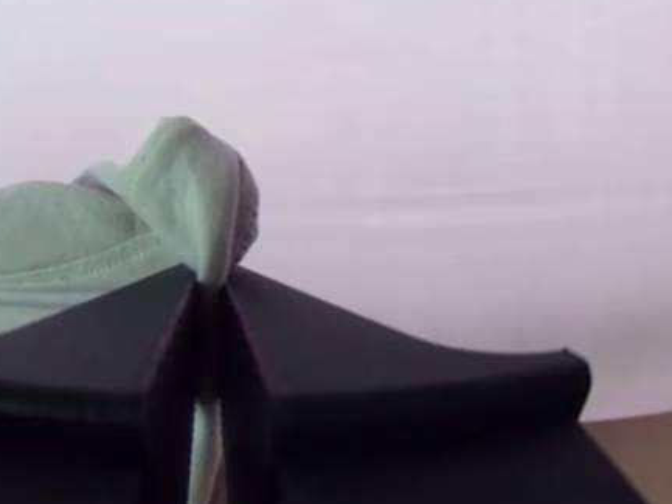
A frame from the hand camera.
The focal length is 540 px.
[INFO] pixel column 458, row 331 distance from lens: 53.5 cm
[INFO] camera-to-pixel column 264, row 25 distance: 37.2 cm
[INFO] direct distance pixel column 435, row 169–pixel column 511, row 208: 7.8 cm
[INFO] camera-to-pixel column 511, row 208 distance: 44.2 cm
